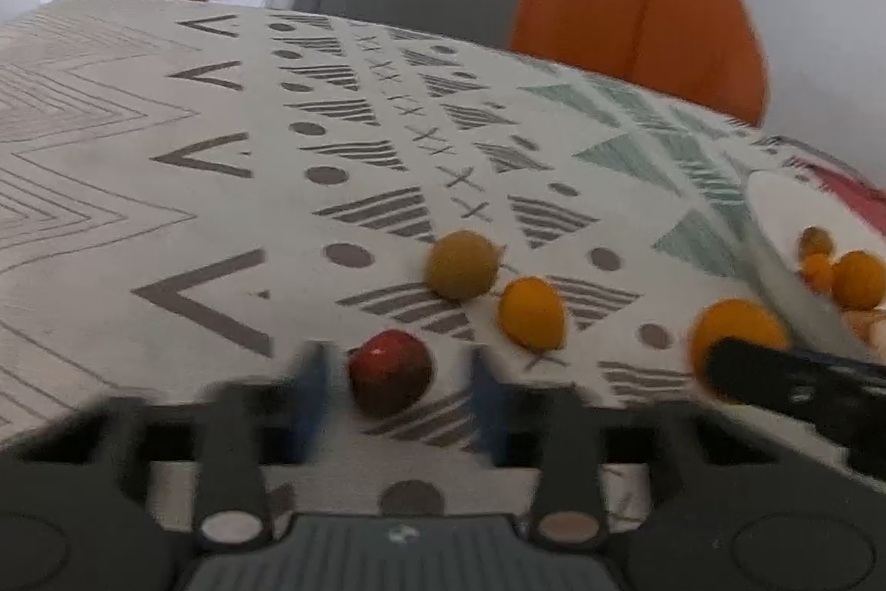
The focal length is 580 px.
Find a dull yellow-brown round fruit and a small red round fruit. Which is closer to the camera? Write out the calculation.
Dull yellow-brown round fruit: at (462, 265), depth ≈ 20.2 cm
Small red round fruit: at (390, 373), depth ≈ 15.4 cm
Depths: 15.4 < 20.2
Closer: small red round fruit
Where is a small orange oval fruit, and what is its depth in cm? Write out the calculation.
Position in the image: (533, 314)
Edge pixels: (531, 276), (531, 353)
Size in pixels = 353 - 276 = 77 px
Real size ≈ 2.8 cm
Depth = focal length · real size / size in pixels = 580 · 2.8 / 77 = 21.1 cm
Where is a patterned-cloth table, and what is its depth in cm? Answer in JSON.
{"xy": [21, 209], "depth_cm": 17.8}
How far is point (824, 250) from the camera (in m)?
0.304
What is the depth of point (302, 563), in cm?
5.3
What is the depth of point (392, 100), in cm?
32.9
